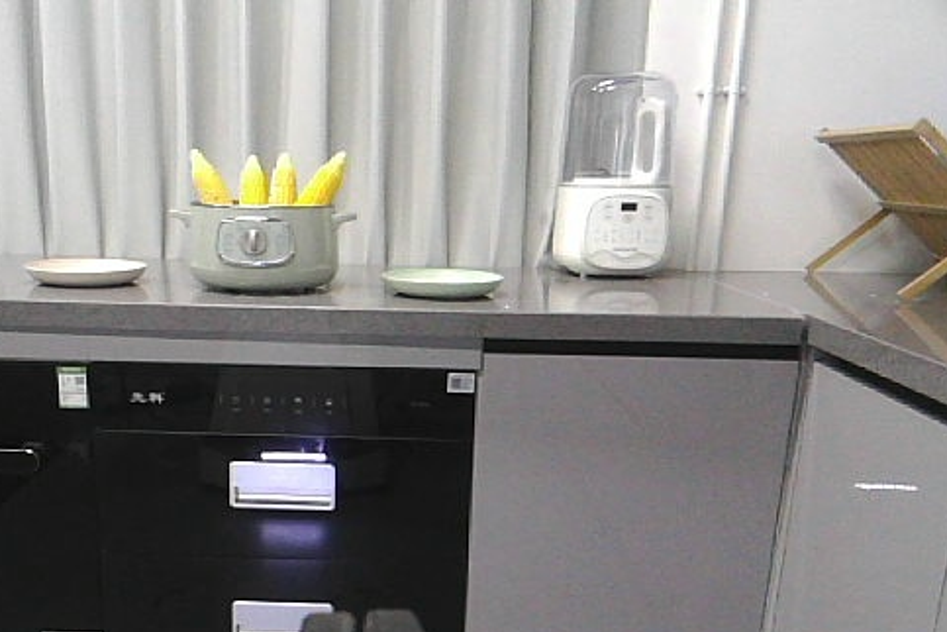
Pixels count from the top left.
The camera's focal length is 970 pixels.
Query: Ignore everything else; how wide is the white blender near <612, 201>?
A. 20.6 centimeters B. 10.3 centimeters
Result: A
